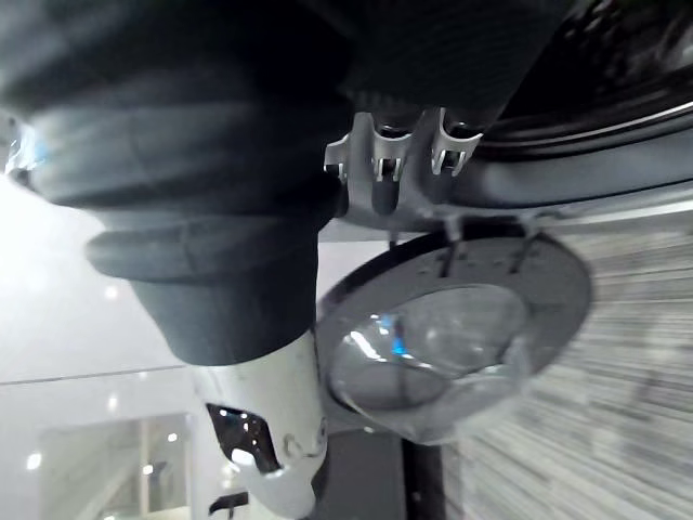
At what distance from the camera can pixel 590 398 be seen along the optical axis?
656 mm

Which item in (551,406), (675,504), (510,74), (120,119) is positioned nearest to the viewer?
(120,119)

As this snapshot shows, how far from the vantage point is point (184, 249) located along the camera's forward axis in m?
0.060

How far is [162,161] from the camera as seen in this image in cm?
5.2

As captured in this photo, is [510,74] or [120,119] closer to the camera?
[120,119]

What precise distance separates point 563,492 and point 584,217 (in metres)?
0.887

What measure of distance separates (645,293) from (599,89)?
0.596 m

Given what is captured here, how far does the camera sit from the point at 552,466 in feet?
2.486

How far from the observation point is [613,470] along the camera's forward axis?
0.614m

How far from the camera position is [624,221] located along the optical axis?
13.6 centimetres

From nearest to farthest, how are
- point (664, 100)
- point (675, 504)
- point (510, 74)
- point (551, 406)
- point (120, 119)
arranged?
point (120, 119) < point (510, 74) < point (664, 100) < point (675, 504) < point (551, 406)

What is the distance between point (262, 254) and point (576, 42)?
0.157 metres

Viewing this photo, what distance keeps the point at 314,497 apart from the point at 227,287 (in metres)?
0.077

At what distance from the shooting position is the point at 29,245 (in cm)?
26.4

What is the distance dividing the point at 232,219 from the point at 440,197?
10.3 centimetres

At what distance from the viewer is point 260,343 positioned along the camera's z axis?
0.072 m

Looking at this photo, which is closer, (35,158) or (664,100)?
(35,158)

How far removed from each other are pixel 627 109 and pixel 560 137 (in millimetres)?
20

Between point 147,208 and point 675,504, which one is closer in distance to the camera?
point 147,208

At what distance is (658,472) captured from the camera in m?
0.536

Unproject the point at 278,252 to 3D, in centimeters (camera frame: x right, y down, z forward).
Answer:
(-1.1, -0.4, 6.2)

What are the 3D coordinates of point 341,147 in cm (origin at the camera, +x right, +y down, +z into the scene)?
(0.1, -4.1, 10.8)

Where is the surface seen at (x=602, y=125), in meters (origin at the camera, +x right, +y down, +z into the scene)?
(0.092, -0.051, 0.113)
